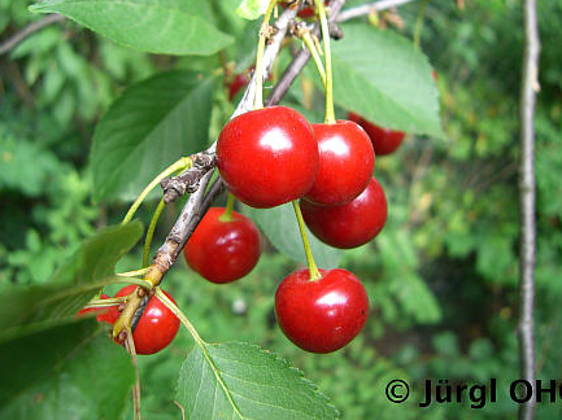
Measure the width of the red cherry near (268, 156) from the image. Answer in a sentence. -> The span of the red cherry near (268, 156) from edge to edge is 0.7 in.
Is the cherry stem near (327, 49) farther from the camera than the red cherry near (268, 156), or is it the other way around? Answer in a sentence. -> Between the cherry stem near (327, 49) and the red cherry near (268, 156), the one lying at greater depth is the cherry stem.
